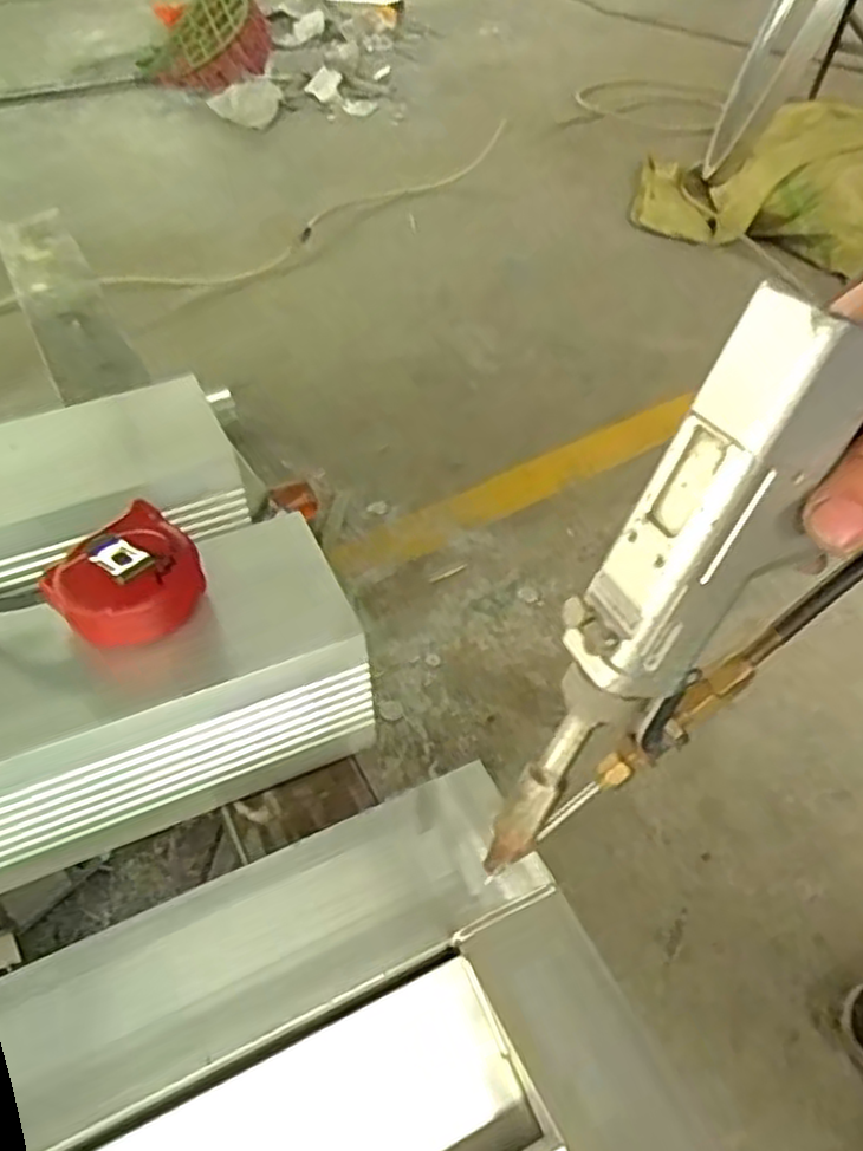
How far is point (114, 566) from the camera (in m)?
0.394
